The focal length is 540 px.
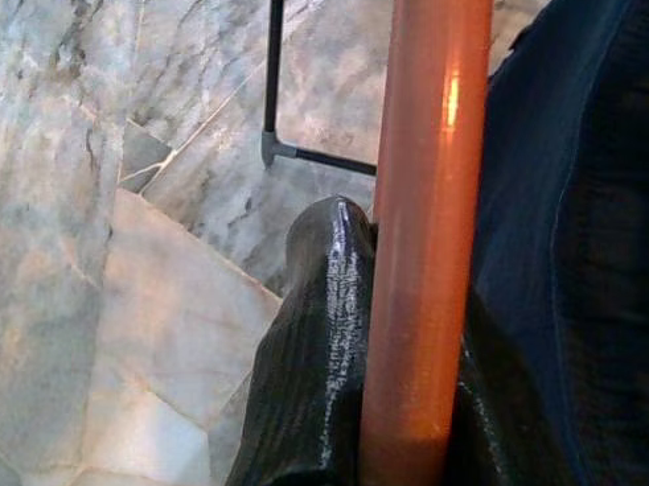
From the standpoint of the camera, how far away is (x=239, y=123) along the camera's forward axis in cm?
87.3

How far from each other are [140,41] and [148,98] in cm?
11.9

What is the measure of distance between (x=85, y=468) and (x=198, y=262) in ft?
1.01

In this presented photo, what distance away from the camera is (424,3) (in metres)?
0.06

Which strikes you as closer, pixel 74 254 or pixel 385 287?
pixel 385 287

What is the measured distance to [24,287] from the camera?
78.1 cm

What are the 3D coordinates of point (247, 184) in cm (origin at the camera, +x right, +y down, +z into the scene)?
(-12.1, -9.2, 83.9)

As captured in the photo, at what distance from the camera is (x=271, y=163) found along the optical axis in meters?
0.85

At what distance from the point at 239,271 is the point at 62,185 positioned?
316 millimetres

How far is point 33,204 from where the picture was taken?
822 mm

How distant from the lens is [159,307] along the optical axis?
77.7cm

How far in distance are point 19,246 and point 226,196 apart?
1.038 ft

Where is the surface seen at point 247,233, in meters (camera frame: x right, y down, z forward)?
(-0.117, -0.014, 0.815)

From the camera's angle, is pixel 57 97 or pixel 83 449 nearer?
pixel 83 449

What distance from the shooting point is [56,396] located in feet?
2.42

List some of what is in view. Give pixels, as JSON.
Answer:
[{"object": "orange-red hanger", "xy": [424, 211]}]

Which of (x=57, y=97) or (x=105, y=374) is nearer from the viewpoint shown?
(x=105, y=374)

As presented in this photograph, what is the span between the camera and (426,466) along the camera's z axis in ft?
0.18
